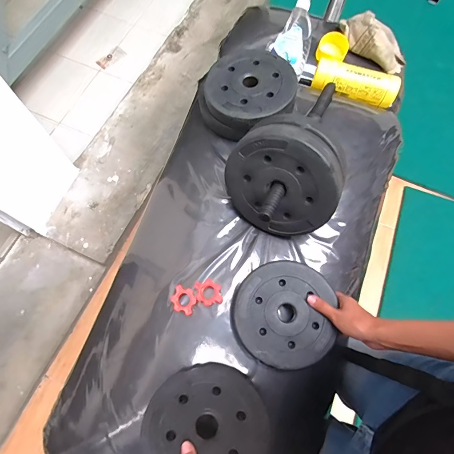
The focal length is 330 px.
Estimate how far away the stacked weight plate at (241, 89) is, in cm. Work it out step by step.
Edge pixels: (203, 119), (289, 64)
Actual size ≈ 20.4 cm
Size in pixels = sqrt((289 - 203)^2 + (119 - 64)^2) = 102 px
Distance = focal length * actual size / size in pixels = 330 * 20.4 / 102 = 66.0 cm
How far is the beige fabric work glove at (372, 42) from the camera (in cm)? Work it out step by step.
Edge pixels: (365, 11), (393, 74)
Actual size ≈ 16.0 cm
Size in pixels = sqrt((393 - 365)^2 + (74 - 11)^2) = 69 px
Distance = focal length * actual size / size in pixels = 330 * 16.0 / 69 = 76.5 cm
